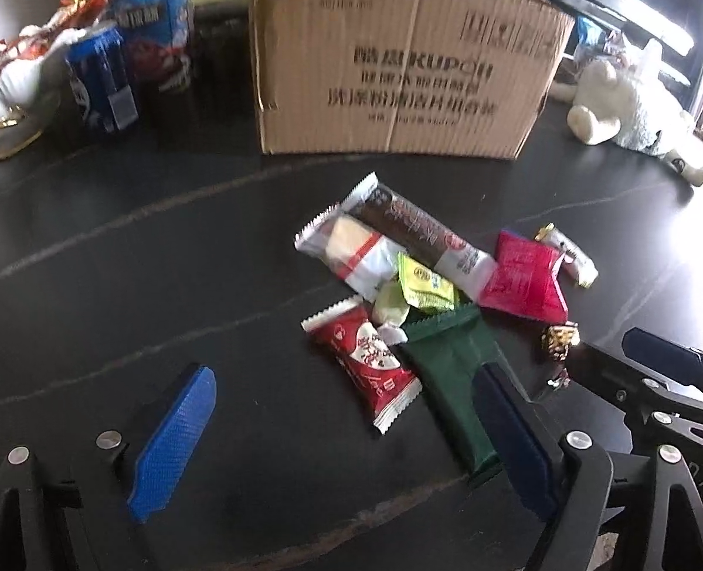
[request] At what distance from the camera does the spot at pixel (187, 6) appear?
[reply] 263 mm
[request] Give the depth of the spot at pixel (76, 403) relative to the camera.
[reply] 149 mm
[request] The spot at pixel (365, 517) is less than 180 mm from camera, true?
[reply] yes
